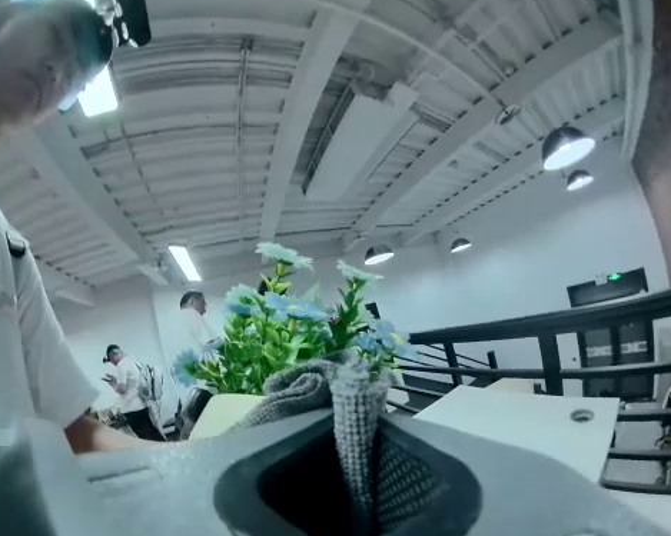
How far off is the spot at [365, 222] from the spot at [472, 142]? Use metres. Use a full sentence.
A straight line from the spot at [472, 142] to the spot at [365, 222] would be 2.36 metres long.
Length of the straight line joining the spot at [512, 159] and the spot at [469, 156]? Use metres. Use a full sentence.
The vector from the spot at [512, 159] to the spot at [469, 156] has a length of 1.12 metres.
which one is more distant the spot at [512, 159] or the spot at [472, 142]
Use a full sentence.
Of the spot at [512, 159] and the spot at [472, 142], the camera is farther from the spot at [512, 159].
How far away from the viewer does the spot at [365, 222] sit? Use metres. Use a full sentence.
The spot at [365, 222] has a depth from the camera of 4.21 metres.
